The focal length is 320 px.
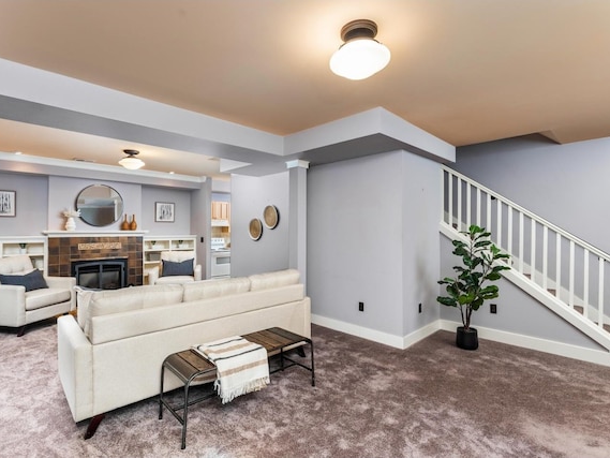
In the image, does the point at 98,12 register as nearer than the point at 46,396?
Yes

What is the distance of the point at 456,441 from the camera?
80.8 inches

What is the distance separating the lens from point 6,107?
91.6 inches

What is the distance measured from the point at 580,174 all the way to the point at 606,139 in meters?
0.46

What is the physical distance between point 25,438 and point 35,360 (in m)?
1.48

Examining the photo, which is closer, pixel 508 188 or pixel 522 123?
pixel 522 123

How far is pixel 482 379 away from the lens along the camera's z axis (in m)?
2.94

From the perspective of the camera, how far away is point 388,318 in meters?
3.83

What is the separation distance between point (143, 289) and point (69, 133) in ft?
9.23

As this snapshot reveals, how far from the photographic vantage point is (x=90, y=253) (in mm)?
5731

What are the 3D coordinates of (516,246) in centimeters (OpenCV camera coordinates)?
(295, 24, 468)

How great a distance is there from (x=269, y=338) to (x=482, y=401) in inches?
67.2

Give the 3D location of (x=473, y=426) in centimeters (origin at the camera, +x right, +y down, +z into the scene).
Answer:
(112, 132, 222)

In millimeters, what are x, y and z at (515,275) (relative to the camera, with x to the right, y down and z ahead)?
(2432, 536, 3881)

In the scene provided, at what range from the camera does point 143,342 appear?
2.19 metres

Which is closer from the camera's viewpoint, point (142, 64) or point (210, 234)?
point (142, 64)

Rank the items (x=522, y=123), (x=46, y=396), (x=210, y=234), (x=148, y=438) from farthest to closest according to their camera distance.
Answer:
(x=210, y=234) > (x=522, y=123) > (x=46, y=396) > (x=148, y=438)

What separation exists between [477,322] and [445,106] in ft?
8.87

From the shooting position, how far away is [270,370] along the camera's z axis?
2.89 metres

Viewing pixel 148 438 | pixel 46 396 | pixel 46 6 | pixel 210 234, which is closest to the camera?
pixel 46 6

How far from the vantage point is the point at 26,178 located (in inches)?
213

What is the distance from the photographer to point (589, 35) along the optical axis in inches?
79.7

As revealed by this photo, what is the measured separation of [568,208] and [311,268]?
3.45 meters
